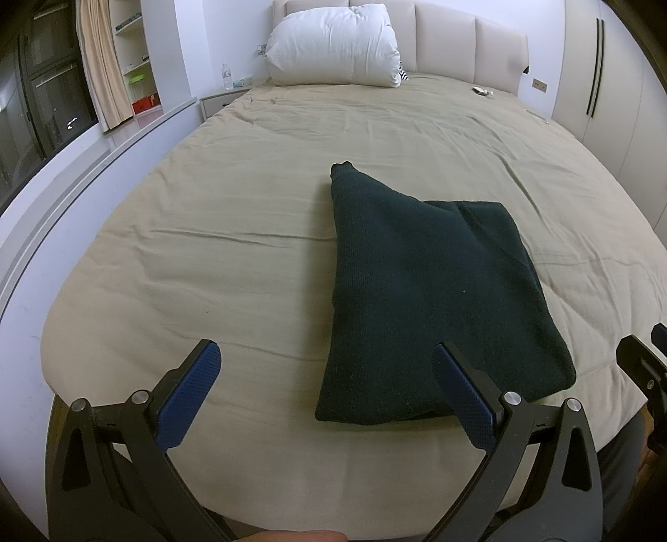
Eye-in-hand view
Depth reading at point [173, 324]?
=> 0.239 metres
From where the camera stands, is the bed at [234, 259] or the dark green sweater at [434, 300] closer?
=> the dark green sweater
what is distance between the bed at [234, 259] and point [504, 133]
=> 0.885 metres
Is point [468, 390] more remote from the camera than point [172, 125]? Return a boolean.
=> false
